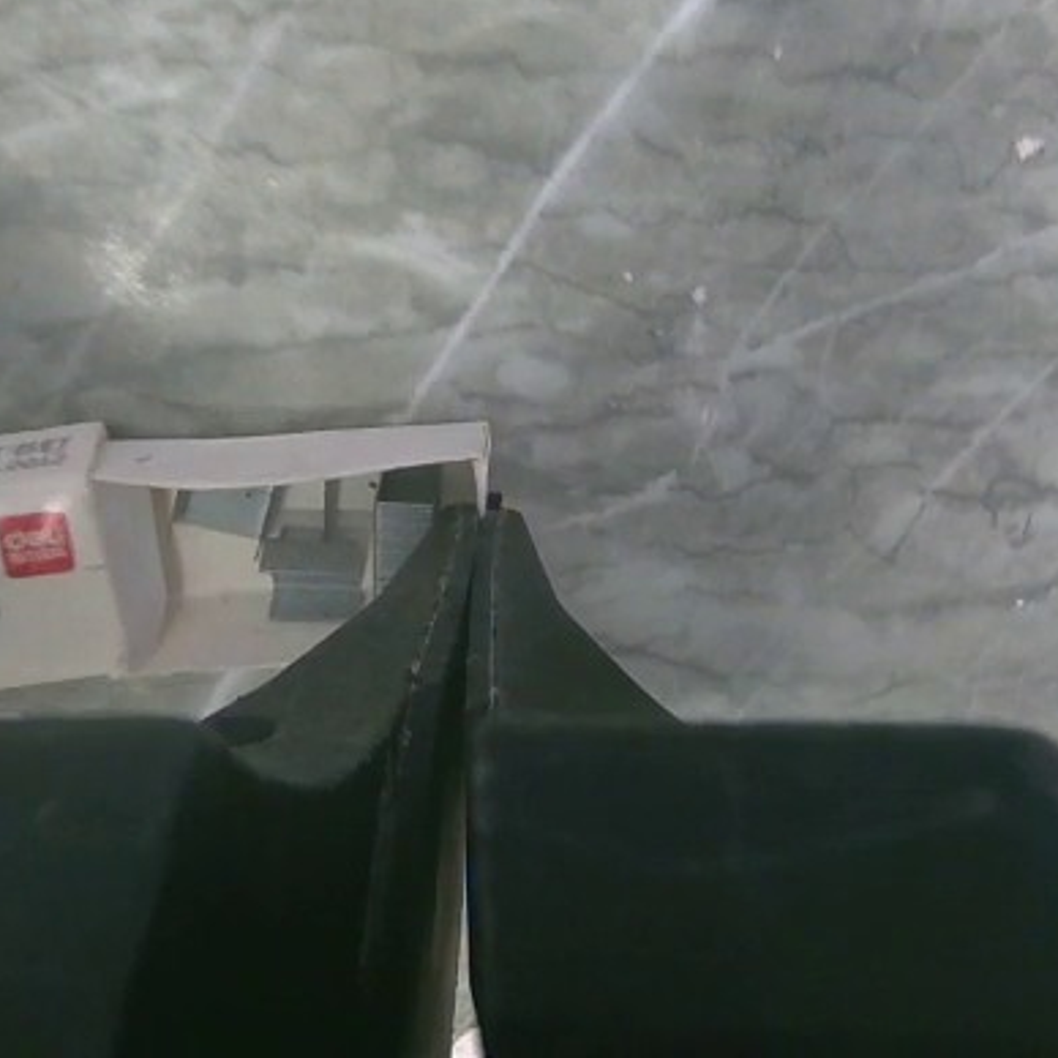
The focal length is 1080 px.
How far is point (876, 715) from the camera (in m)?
0.177
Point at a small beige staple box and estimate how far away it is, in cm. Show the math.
Location: (66, 552)
Edge pixels: (50, 430), (76, 677)
Span in pixels = √((76 − 50)² + (677 − 430)²) = 248 px
Physical span ≈ 3.3 cm
Distance from the camera = focal length × physical span / span in pixels = 1080 × 3.3 / 248 = 14.4 cm
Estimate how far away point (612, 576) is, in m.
0.163
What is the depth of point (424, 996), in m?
0.074
